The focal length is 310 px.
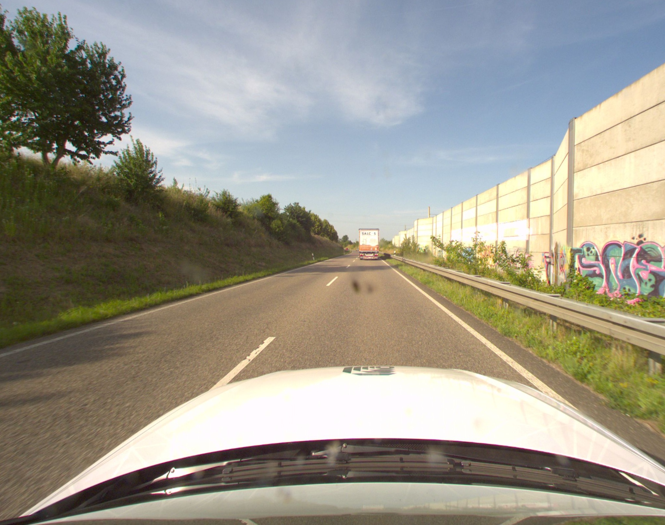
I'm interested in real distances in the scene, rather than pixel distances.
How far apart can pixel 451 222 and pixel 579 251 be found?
2788 centimetres

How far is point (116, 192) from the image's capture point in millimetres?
18993

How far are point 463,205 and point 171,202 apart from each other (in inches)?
1071

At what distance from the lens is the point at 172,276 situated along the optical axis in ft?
49.9

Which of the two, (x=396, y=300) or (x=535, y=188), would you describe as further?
(x=535, y=188)

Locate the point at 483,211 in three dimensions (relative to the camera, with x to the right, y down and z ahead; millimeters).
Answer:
(13223, -4425, 26028)

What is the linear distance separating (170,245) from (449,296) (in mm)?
16070

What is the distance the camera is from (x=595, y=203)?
31.3ft

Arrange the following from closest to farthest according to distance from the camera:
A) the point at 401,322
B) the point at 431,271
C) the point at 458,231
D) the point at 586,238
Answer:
1. the point at 401,322
2. the point at 586,238
3. the point at 431,271
4. the point at 458,231

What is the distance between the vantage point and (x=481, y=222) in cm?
2641

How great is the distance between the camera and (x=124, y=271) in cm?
1317

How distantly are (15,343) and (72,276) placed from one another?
20.3 ft

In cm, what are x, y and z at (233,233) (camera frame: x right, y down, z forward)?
(-907, -279, 3063)

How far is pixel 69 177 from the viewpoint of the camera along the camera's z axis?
17721mm

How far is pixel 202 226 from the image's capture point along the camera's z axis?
2655cm

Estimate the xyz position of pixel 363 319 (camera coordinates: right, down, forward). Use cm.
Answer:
(70, 121, 681)

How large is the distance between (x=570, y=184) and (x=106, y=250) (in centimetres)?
1835

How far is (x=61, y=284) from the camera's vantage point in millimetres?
10475

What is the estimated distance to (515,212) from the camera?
19708 mm

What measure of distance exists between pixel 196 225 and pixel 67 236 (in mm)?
12942

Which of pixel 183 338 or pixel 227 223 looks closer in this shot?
pixel 183 338

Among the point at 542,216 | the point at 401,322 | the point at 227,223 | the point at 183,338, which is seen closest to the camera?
the point at 183,338

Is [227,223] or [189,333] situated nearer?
[189,333]
